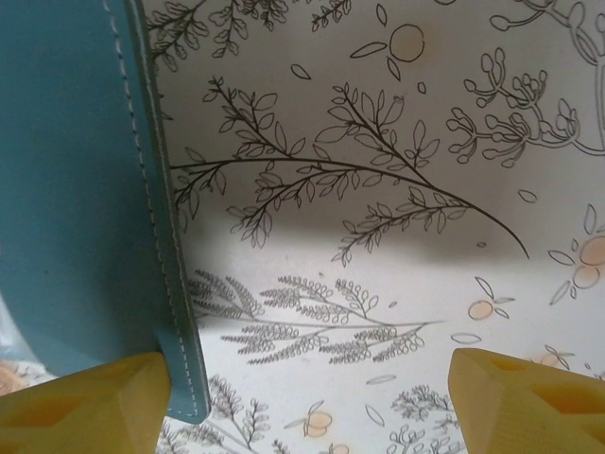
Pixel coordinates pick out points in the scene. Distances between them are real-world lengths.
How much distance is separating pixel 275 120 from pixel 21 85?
0.06 meters

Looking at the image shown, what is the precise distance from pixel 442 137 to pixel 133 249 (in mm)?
86

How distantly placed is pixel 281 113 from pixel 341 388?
3.94 inches

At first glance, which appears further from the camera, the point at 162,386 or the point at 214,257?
the point at 214,257

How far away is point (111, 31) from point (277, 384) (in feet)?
0.39

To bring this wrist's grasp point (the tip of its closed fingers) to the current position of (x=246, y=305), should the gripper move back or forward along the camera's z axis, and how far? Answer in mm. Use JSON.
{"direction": "forward", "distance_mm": 27}

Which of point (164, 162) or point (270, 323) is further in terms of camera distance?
point (270, 323)

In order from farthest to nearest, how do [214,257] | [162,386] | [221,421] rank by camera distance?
[221,421], [214,257], [162,386]

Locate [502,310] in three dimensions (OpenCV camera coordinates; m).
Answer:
(0.069, 0.029, 0.128)

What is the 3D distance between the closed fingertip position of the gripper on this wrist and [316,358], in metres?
0.04

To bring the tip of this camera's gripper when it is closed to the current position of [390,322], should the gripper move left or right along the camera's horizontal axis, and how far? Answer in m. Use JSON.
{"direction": "right", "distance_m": 0.028}

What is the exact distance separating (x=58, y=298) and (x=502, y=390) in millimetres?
109

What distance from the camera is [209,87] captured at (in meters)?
0.09

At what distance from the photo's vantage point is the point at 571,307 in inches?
5.09

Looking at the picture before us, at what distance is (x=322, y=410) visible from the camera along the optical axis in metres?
0.14

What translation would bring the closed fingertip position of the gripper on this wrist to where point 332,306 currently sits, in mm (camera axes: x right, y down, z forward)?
(8, -9, 29)

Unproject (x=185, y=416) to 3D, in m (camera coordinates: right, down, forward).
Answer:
(-0.037, 0.058, 0.112)

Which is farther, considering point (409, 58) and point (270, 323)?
point (270, 323)

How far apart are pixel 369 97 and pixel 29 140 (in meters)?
0.08

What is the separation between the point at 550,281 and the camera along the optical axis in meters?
0.12

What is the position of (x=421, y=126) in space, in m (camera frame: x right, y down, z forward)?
(0.032, -0.028, 0.101)

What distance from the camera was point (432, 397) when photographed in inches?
5.58

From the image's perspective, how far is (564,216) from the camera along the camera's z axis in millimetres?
115

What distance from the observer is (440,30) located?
9.2 centimetres

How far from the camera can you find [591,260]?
12.2 cm

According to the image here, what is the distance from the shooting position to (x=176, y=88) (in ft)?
0.31

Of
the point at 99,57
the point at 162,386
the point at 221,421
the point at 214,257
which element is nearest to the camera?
the point at 99,57
